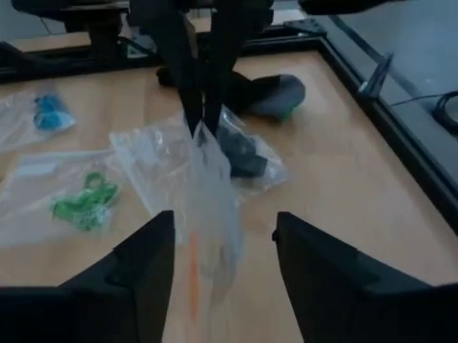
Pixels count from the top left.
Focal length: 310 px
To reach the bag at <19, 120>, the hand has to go left.
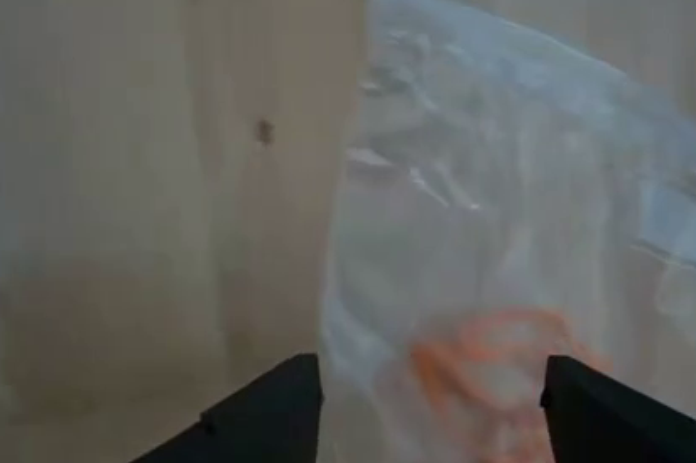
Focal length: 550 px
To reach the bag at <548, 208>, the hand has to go right.
